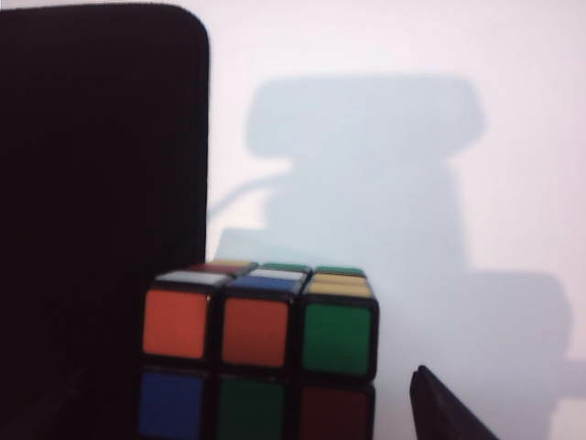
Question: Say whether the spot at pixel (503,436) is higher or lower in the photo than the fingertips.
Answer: lower

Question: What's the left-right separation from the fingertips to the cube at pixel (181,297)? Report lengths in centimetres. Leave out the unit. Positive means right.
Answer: -1.9

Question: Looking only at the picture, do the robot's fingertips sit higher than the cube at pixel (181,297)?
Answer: no

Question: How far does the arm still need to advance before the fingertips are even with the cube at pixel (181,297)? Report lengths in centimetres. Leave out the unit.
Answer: 1.2

